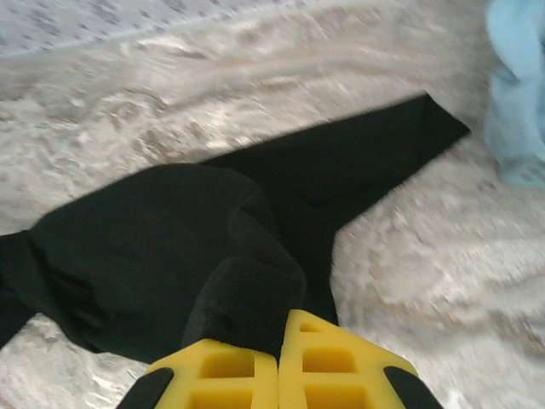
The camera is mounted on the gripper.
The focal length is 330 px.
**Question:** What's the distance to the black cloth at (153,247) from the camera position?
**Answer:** 34.9cm.

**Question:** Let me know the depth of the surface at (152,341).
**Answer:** 32.7cm.

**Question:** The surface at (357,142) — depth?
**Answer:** 35.7cm.

